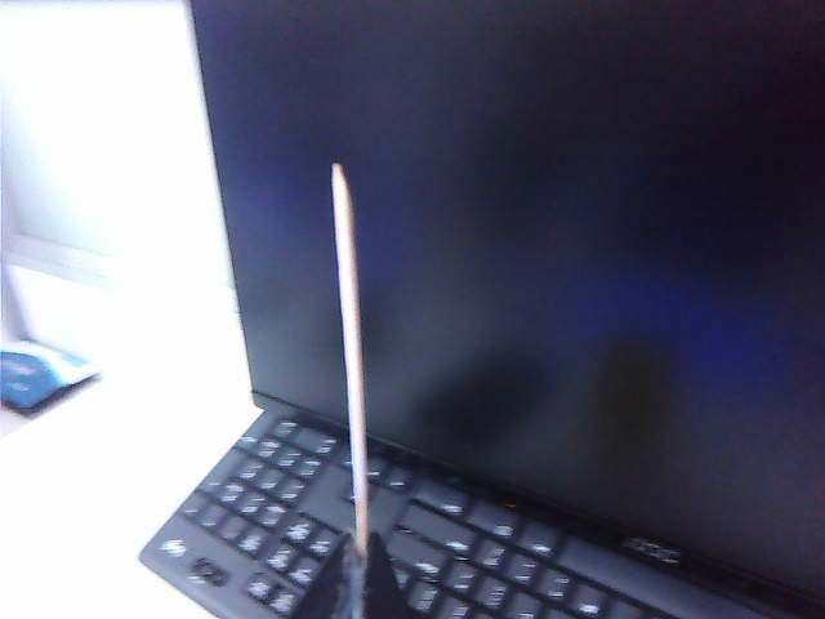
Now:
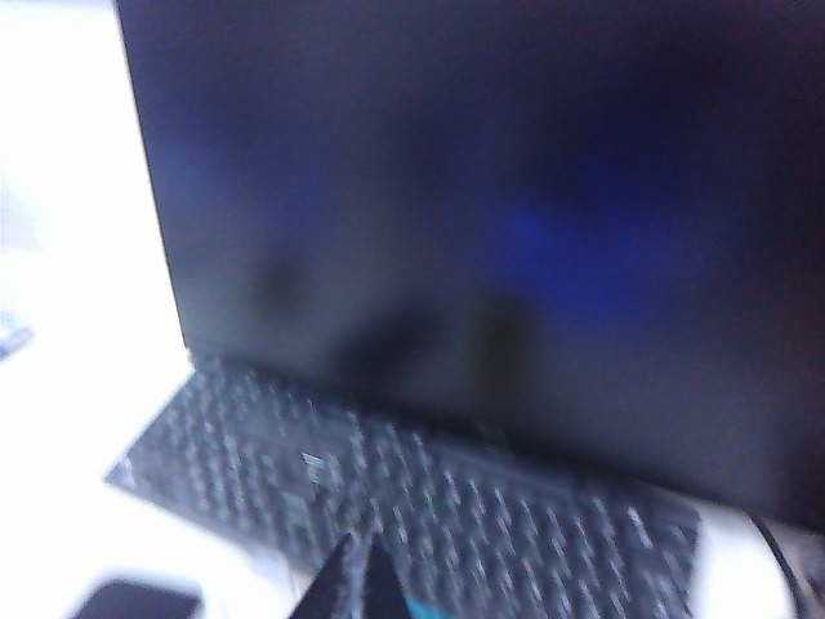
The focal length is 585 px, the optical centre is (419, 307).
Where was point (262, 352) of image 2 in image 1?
[338, 415]
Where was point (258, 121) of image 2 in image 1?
[353, 130]
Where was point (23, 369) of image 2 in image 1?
[76, 419]
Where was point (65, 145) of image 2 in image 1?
[137, 176]
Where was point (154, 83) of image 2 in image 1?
[231, 89]
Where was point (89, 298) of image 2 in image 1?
[153, 343]
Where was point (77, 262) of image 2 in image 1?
[144, 304]
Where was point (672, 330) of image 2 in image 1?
out of view
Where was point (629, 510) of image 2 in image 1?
out of view
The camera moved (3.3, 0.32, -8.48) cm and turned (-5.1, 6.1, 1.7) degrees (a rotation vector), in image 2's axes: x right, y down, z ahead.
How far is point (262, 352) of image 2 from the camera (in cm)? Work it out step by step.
Match in image 1: (338, 415)
Lens distortion: small
Corrected for the turn = (338, 415) rotated by (5.1, -6.1, -1.7) degrees = (277, 367)
Parallax in x = 277 − 262 = 15 px
Pixels from centre = 277 − 419 = -142 px
Depth = (focal length × move right − pixels from centre × move ahead) / parallax = (585 × 3.3 − (-142) × (-8.48)) / 15 = (1930.5 − 1204.16) / 15 = 726.34 / 15 = 48.4 cm
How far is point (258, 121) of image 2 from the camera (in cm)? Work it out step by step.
Match in image 1: (353, 130)
Lens distortion: small
Corrected for the turn = (353, 130) rotated by (5.1, -6.1, -1.7) degrees = (279, 71)
Parallax in y = 71 − 121 = -50 px
Pixels from centre = 71 − 307 = -236 px
Depth = (focal length × move down − pixels from centre × move ahead) / parallax = (585 × 0.32 − (-236) × (-8.48)) / (-50) = (187.2 − 2001.28) / (-50) = -1814.08 / (-50) = 36.3 cm
